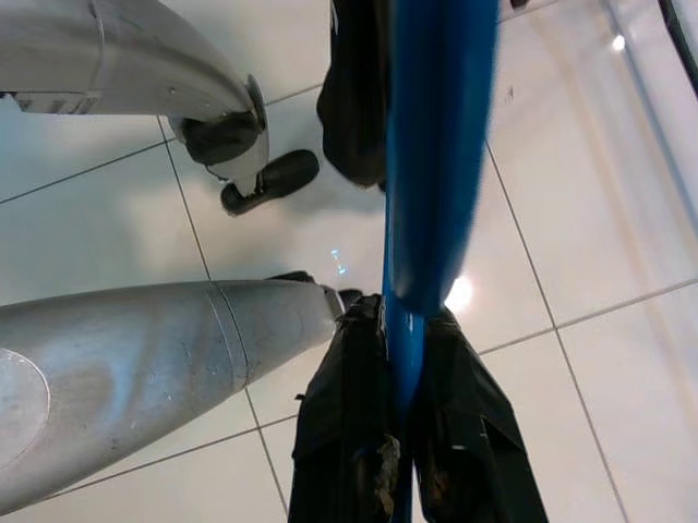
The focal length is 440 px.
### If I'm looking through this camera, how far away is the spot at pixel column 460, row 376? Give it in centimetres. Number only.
7

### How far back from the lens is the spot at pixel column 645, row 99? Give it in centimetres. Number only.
68

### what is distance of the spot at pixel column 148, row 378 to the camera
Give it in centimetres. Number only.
19

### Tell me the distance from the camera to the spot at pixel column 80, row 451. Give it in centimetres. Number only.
17

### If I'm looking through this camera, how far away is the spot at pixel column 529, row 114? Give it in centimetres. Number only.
70

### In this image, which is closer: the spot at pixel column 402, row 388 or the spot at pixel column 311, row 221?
spot at pixel column 402, row 388

